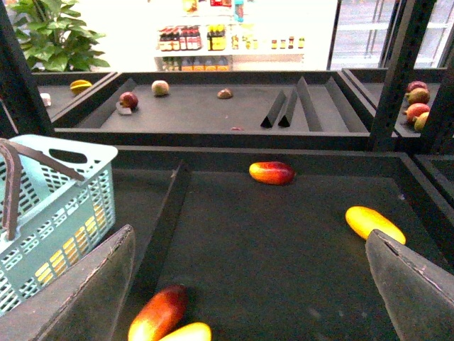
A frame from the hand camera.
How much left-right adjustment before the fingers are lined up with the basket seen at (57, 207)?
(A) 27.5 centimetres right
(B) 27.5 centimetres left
B
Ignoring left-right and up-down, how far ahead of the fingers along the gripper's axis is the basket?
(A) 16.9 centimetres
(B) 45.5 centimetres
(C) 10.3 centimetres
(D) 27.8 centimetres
D
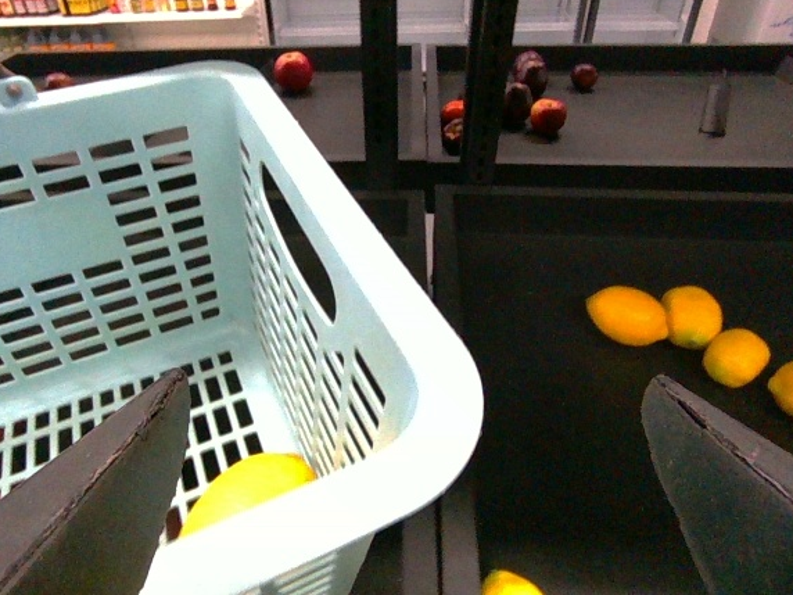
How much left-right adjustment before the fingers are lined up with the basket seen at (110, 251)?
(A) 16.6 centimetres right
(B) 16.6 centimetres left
B
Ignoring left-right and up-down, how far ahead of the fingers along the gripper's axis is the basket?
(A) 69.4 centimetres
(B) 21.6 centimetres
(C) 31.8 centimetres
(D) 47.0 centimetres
B
